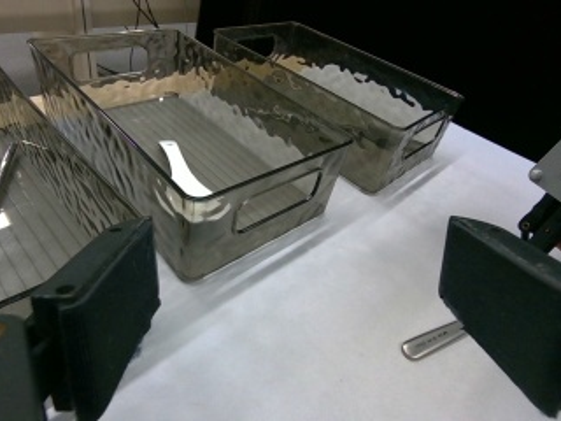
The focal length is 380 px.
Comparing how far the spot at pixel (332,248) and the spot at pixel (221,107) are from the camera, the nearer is the spot at pixel (332,248).
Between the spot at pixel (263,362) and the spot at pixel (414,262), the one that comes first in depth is the spot at pixel (263,362).
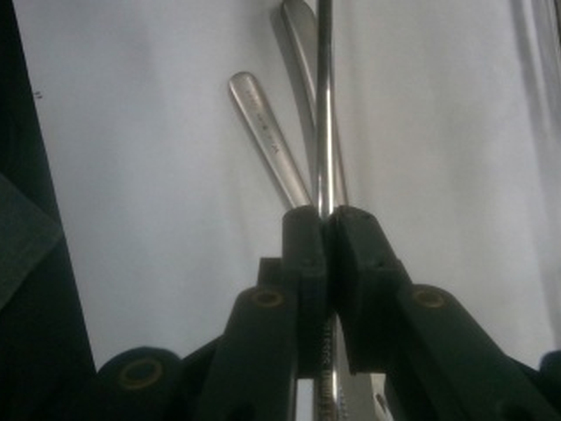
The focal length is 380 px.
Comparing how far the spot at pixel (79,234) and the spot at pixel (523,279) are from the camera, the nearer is the spot at pixel (79,234).
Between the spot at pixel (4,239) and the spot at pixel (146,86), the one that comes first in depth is the spot at pixel (146,86).
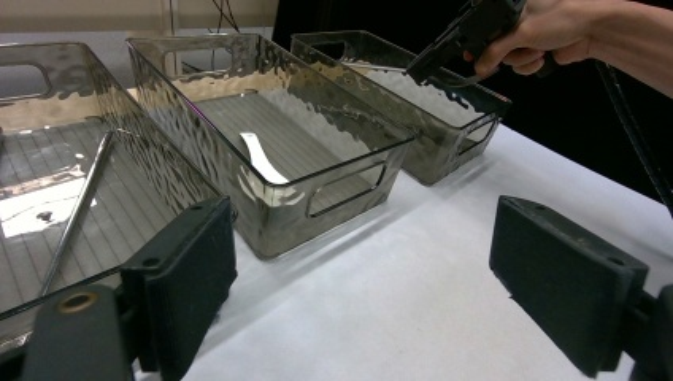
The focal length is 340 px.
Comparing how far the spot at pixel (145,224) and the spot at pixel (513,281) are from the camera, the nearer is the spot at pixel (513,281).
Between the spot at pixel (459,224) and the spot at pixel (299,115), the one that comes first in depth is the spot at pixel (459,224).
